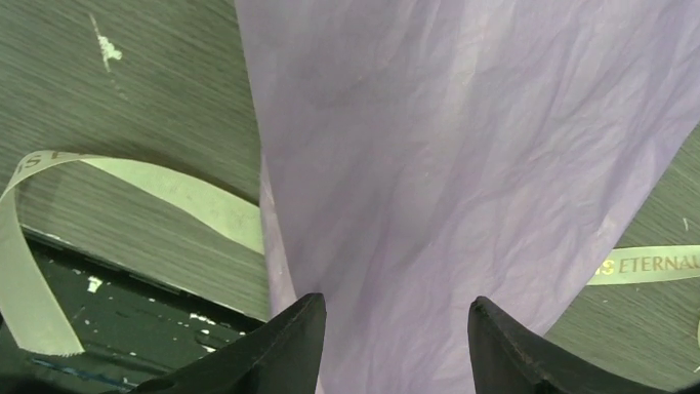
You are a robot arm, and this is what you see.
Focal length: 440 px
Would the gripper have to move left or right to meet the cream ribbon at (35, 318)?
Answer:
left
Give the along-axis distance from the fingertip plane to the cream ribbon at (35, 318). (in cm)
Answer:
3.9 cm more.
